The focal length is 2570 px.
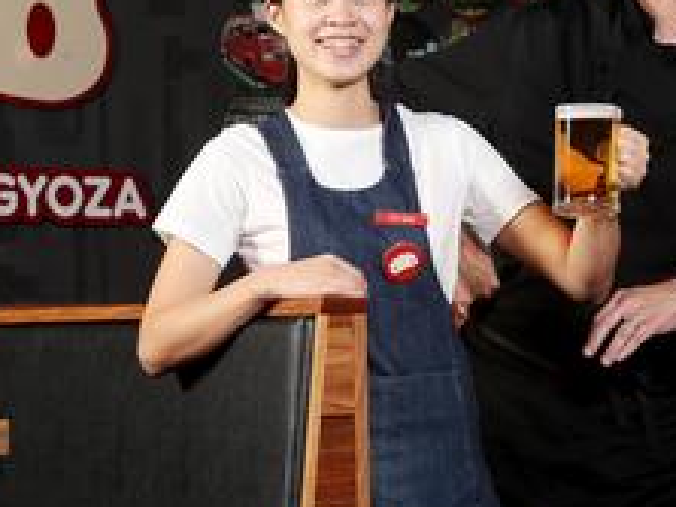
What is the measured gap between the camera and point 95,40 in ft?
30.7

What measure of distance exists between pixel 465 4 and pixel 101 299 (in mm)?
1954

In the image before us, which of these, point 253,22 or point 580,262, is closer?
point 580,262

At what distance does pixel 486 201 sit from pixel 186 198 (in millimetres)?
455

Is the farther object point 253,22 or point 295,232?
point 253,22

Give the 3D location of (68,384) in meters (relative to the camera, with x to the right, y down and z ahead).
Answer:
(-0.44, 0.21, 4.19)

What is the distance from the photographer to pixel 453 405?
3594 millimetres

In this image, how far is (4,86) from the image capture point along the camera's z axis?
30.1 ft

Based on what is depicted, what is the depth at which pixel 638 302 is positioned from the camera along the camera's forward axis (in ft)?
12.4

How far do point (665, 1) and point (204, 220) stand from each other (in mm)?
927

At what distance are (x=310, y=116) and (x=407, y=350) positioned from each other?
14.0 inches

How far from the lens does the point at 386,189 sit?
11.6 feet

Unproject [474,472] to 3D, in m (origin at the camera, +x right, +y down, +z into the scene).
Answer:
(0.19, 0.30, 3.58)

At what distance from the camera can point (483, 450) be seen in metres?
4.01

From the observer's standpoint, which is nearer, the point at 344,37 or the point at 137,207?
the point at 344,37

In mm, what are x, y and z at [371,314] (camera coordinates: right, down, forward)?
(47, 85, 3594)

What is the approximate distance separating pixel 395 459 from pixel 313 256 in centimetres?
31

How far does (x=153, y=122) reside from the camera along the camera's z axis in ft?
31.1

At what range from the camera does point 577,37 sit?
4060 mm

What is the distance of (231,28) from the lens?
9621 mm

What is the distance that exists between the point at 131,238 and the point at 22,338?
16.8ft
